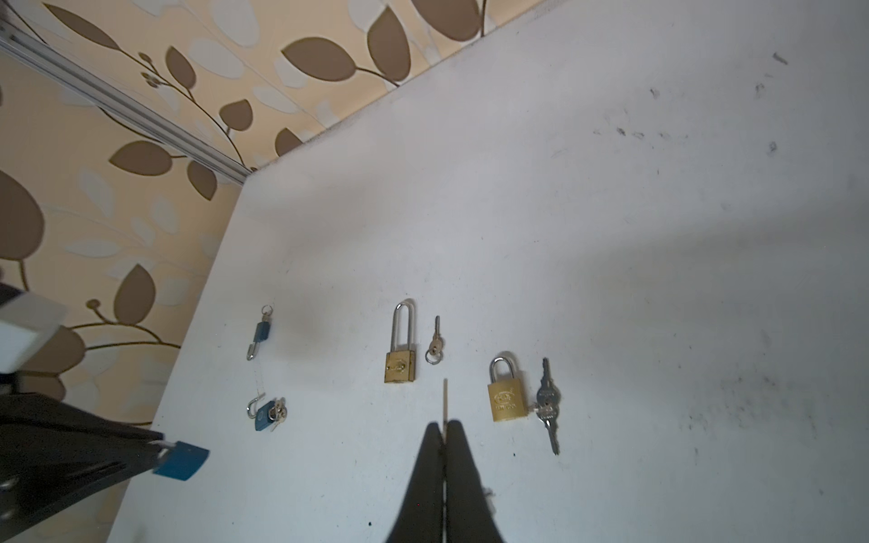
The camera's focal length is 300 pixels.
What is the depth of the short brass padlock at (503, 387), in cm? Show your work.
True span ≈ 2.5 cm
Edge pixels: (488, 391), (521, 384)
Span in pixels = √((521 - 488)² + (391 - 384)²) = 34 px
Distance from the camera = focal length · true span / span in pixels = 300 · 2.5 / 34 = 22.1 cm
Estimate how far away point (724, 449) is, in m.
0.160
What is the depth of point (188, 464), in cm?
22.8
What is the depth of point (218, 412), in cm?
44.0
